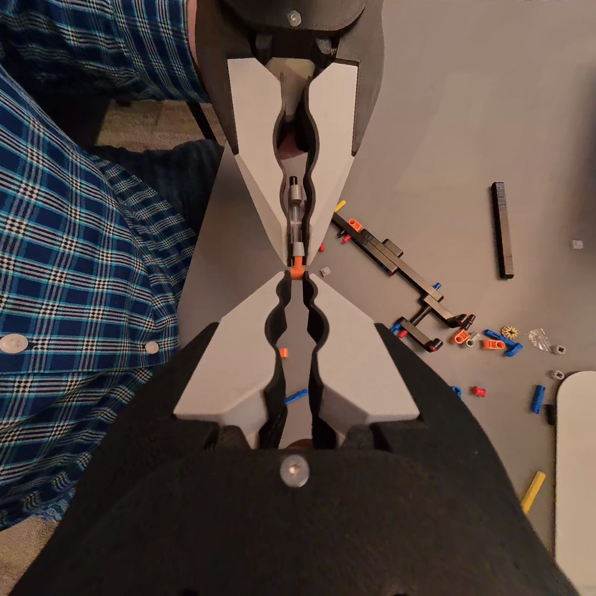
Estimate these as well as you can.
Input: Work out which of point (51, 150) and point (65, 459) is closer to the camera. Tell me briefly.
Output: Should be point (51, 150).
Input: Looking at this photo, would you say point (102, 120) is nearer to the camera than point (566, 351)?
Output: nope
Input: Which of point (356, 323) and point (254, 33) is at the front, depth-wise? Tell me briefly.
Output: The closer one is point (356, 323).
